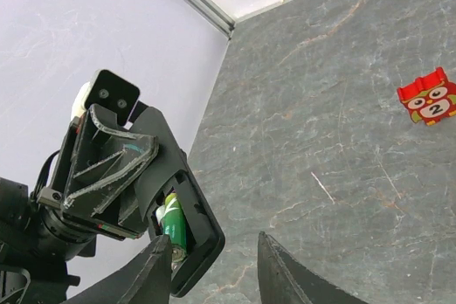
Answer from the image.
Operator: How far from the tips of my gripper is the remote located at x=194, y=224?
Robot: 2.2 cm
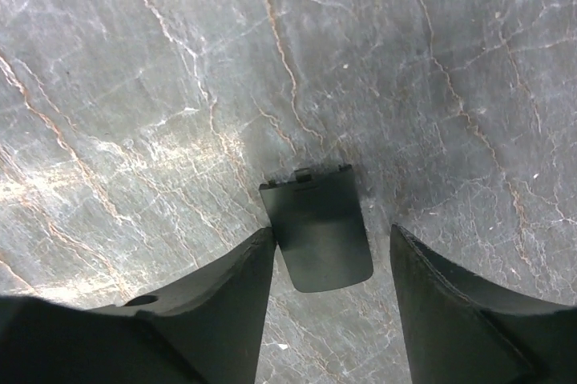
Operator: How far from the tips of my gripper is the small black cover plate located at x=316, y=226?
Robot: 1.0 cm
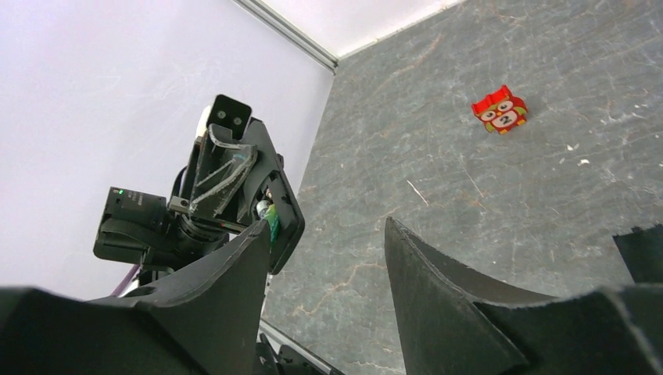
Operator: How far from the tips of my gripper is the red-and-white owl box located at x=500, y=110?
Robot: 38.5 cm
